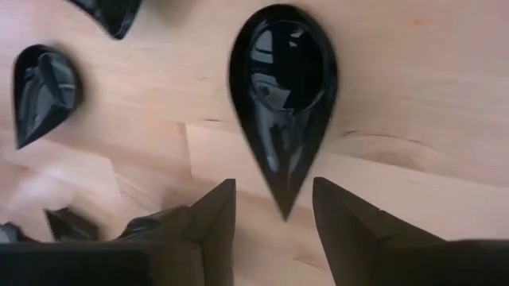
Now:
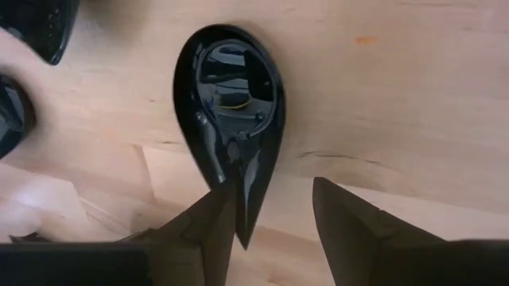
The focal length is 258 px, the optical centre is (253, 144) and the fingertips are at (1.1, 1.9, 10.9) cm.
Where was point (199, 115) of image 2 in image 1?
[250, 93]
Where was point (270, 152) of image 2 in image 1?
[316, 132]
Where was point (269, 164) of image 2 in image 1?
[314, 143]
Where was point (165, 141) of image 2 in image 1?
[210, 118]
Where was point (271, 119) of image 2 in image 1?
[320, 99]
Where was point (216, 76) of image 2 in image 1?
[272, 54]
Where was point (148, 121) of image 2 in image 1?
[194, 98]
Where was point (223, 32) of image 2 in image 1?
[282, 12]
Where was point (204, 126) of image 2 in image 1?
[254, 105]
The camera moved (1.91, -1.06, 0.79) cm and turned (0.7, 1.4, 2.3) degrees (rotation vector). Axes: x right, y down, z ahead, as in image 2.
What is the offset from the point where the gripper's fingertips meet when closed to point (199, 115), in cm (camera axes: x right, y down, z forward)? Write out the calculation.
Match in image 1: (250, 93)
Lens distortion: small
Without the rotation = (250, 93) rotated by (-0.7, -1.4, -2.3) degrees = (242, 97)
Parallax in x = 242 − 199 = 43 px
Pixels from centre = 242 − 253 = -11 px
Depth = (focal length × move right − pixels from centre × move ahead) / parallax = (258 × 1.91 − (-11) × 0.79) / 43 = (492.78 − (-8.69)) / 43 = 501.47 / 43 = 11.7 cm
Right of the camera = (x − centre x) × depth / focal length = (199 − 253) × 11.7 / 258 = -2.4 cm
Down from the camera = (y − centre y) × depth / focal length = (115 − 144) × 11.7 / 258 = -1.3 cm
Offset = (right, down, depth) − fingertips = (-2.4, -1.3, 11.7) − (1.1, 1.9, 10.9) = (-3.5, -3.2, 0.8) cm
Is that point where the fingertips would close? no
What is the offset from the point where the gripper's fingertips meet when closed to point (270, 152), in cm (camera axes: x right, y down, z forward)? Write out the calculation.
Match in image 1: (316, 132)
Lens distortion: small
Without the rotation = (316, 132) rotated by (-0.7, -1.4, -2.3) degrees = (309, 133)
Parallax in x = 309 − 270 = 39 px
Pixels from centre = 309 − 253 = 56 px
Depth = (focal length × move right − pixels from centre × move ahead) / parallax = (258 × 1.91 − 56 × 0.79) / 39 = (492.78 − 44.24) / 39 = 448.54 / 39 = 11.5 cm
Right of the camera = (x − centre x) × depth / focal length = (270 − 253) × 11.5 / 258 = 0.8 cm
Down from the camera = (y − centre y) × depth / focal length = (152 − 144) × 11.5 / 258 = 0.4 cm
Offset = (right, down, depth) − fingertips = (0.8, 0.4, 11.5) − (1.1, 1.9, 10.9) = (-0.3, -1.5, 0.6) cm
Is that point where the fingertips would close? maybe
